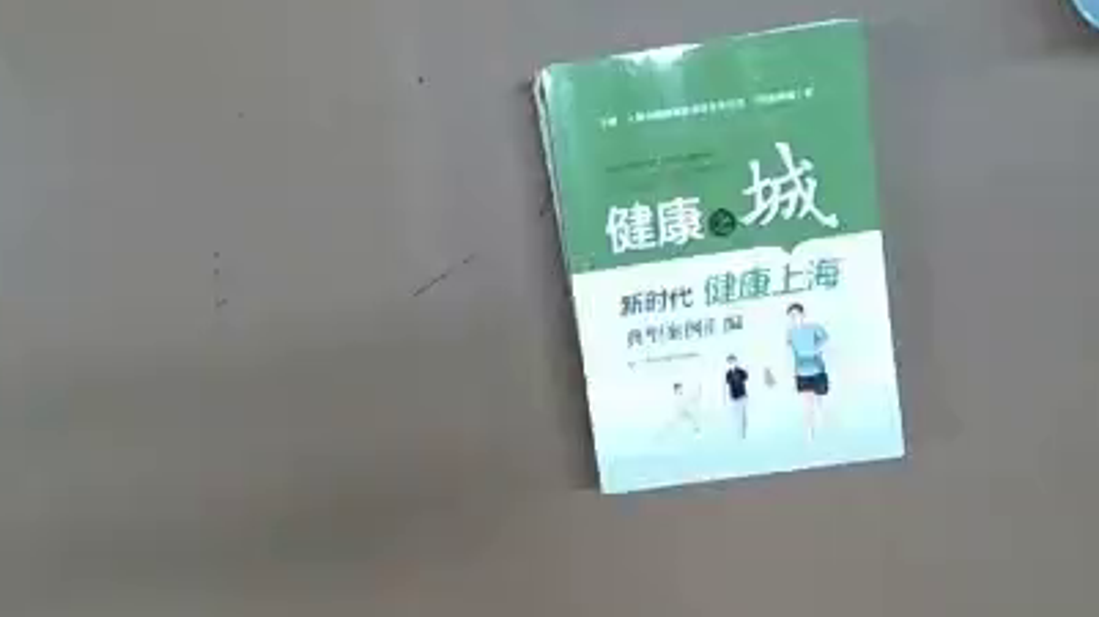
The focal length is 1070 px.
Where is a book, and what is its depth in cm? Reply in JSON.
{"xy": [711, 163], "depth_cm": 57.5}
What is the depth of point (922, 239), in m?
0.62
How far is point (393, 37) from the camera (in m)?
0.60
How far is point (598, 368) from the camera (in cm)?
59.4
